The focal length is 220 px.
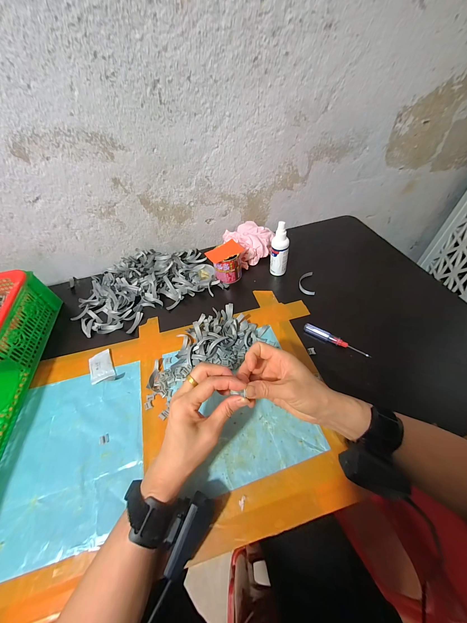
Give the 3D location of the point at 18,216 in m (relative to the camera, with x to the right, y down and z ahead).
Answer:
(-0.457, -0.202, 0.473)

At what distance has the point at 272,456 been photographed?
317 mm

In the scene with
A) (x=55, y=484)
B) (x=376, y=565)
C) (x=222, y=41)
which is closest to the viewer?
(x=55, y=484)

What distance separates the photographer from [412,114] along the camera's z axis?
1.765 feet

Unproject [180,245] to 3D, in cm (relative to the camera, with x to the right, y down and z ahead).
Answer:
(-14.8, -18.4, 62.0)

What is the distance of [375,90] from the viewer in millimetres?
480

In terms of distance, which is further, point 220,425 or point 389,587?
point 389,587

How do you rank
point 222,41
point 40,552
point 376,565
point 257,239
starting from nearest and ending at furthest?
1. point 40,552
2. point 222,41
3. point 257,239
4. point 376,565

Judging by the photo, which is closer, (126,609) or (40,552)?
(126,609)

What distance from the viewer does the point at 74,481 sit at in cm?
31.3

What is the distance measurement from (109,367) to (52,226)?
356mm

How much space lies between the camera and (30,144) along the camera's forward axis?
0.398 meters

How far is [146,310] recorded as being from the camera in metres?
0.510

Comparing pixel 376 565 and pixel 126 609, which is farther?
pixel 376 565

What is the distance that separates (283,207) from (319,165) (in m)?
0.127

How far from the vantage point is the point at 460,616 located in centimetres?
39.9

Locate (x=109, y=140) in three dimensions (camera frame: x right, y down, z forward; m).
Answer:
(-0.234, -0.324, 0.422)

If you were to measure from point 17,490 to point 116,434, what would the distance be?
0.137 m

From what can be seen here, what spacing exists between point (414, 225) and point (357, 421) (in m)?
0.897

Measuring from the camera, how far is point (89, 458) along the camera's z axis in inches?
13.03

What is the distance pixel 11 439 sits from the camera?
1.170ft

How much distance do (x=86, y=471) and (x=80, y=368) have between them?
0.192 meters

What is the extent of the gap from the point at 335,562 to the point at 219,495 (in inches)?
13.30
